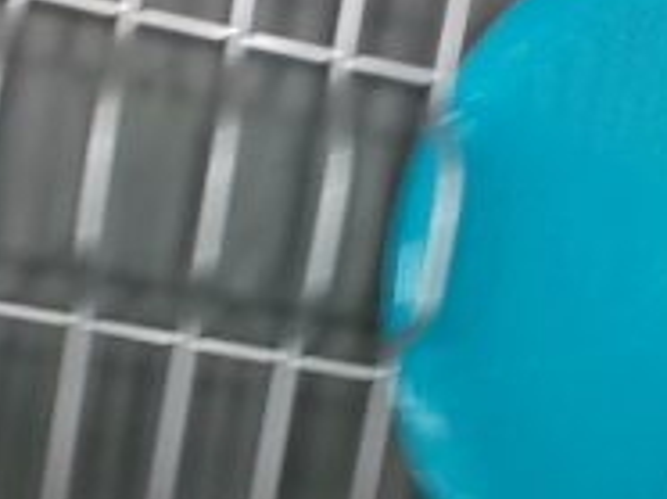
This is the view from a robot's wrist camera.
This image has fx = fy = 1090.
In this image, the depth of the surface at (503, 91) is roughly 12 inches.
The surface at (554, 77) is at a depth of 12 inches.
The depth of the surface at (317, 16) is 13 inches.
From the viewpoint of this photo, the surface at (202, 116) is 13 inches away.
